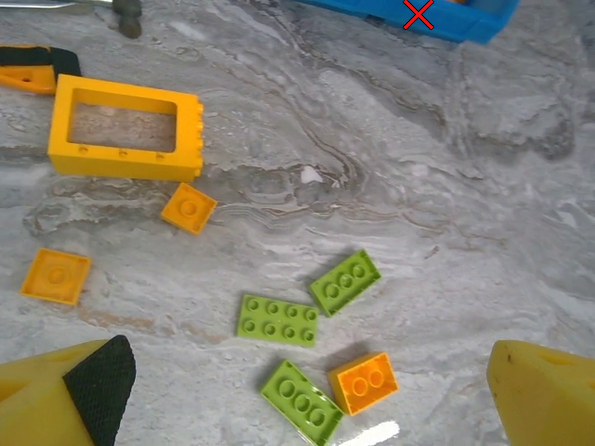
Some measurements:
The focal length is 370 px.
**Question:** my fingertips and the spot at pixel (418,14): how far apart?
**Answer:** ~45 cm

